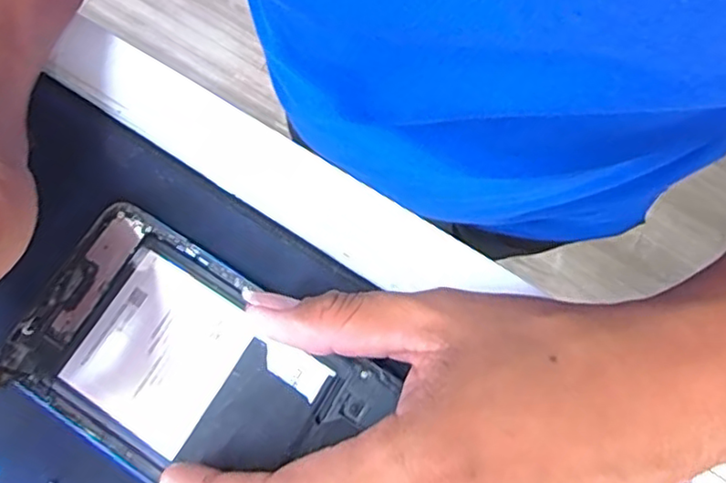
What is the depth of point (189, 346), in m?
0.22
